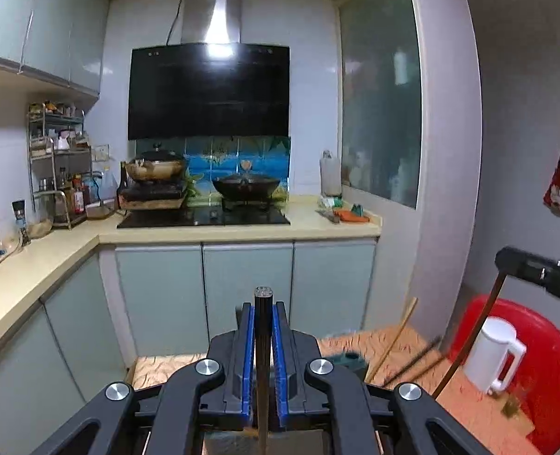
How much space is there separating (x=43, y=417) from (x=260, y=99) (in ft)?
5.22

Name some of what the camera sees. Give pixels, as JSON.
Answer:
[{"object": "thin black chopstick", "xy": [262, 389]}]

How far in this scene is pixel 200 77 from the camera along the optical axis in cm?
128.2

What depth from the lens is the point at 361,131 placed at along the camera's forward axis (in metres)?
1.37

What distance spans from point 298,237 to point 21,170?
4.135ft

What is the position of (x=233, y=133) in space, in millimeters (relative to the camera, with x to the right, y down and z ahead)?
(-234, -486, 1406)

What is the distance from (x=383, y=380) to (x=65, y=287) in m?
0.93

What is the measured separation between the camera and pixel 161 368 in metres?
0.49

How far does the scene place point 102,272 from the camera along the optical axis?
3.344 feet

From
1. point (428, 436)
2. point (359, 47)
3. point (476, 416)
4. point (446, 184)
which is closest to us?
point (428, 436)

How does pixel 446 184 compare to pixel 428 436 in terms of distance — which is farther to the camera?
pixel 446 184

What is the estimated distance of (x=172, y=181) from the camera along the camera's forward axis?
1214mm

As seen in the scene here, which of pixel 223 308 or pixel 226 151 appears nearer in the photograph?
pixel 223 308

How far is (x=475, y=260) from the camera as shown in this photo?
2.02 m

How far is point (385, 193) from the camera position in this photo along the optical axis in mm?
1177

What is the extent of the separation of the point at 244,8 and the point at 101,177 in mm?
1278

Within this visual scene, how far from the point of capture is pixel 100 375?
2.775ft

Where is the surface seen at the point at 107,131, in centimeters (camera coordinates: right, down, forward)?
(-96.5, -56.5, 134.8)
